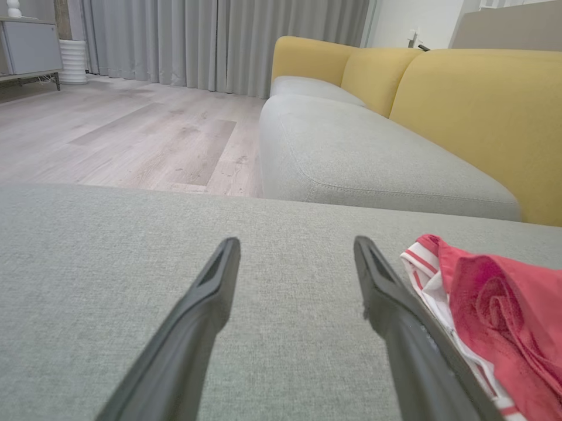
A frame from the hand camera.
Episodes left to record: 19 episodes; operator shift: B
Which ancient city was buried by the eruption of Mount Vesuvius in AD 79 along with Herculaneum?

Pompeii

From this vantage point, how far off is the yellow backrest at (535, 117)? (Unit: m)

0.67

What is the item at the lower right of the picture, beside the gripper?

It is a crumpled piece of reddish-pink fabric with a white section bearing red stripes.

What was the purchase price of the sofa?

The photo does not show what the sofa cost, so its price cannot be determined.

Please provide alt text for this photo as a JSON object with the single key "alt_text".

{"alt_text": "A two-fingered gripper over a grey upholstered surface in a living room with a sofa, a wooden floor and curtains."}

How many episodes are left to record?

19 episodes

